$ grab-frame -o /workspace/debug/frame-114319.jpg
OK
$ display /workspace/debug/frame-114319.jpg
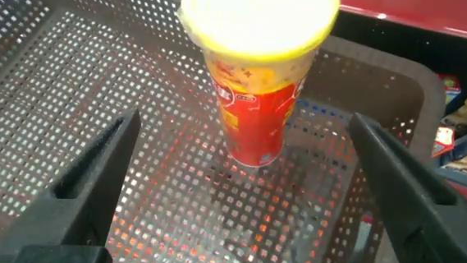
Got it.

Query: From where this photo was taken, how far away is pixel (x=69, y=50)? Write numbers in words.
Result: Thirty-seven centimetres
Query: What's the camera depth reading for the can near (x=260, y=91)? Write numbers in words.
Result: Fourteen centimetres
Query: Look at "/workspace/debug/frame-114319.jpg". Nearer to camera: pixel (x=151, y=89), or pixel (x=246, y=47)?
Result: Pixel (x=246, y=47)
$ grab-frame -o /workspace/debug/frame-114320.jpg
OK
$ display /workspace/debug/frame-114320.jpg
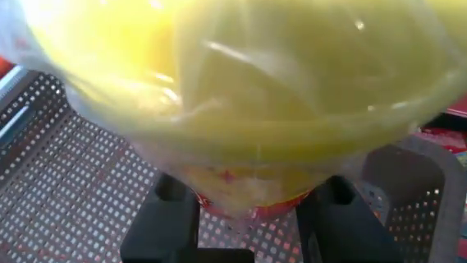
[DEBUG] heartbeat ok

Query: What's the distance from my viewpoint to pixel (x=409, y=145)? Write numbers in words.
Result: Twenty-six centimetres
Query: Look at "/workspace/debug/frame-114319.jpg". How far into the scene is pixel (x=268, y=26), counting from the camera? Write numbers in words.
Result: Eleven centimetres
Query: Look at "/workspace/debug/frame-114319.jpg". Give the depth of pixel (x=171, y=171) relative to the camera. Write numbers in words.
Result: Thirty-one centimetres
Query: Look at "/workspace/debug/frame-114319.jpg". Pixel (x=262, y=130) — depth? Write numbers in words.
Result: Twenty centimetres
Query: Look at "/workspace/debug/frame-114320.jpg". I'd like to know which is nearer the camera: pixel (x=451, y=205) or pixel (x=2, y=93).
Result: Pixel (x=451, y=205)
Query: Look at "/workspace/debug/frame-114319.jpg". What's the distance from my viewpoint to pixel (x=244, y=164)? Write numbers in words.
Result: Thirty centimetres
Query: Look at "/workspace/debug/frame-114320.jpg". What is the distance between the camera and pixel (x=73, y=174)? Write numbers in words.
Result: Thirty-seven centimetres
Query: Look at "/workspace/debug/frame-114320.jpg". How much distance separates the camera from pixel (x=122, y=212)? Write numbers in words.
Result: Thirty-three centimetres
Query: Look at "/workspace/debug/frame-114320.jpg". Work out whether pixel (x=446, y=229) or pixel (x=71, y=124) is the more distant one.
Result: Pixel (x=71, y=124)
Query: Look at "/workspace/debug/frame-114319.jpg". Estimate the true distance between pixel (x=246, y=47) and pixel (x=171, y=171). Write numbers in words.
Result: Twenty-three centimetres
